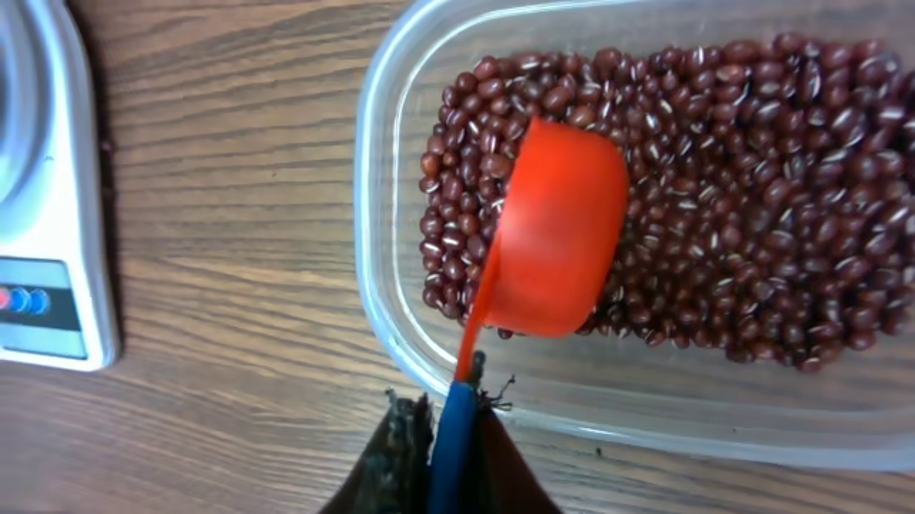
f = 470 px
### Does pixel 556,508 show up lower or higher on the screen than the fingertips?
Lower

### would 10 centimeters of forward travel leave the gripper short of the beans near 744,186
Nope

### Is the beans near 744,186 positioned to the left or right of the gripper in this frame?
Right

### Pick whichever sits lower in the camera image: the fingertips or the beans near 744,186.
The fingertips

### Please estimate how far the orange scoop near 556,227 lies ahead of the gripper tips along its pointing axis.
3.3 centimeters

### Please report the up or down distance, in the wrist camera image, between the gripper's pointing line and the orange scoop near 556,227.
Up 3.1 centimeters

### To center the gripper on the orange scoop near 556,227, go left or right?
Right

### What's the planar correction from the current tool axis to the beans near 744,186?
Right 8.7 centimeters, up 3.2 centimeters

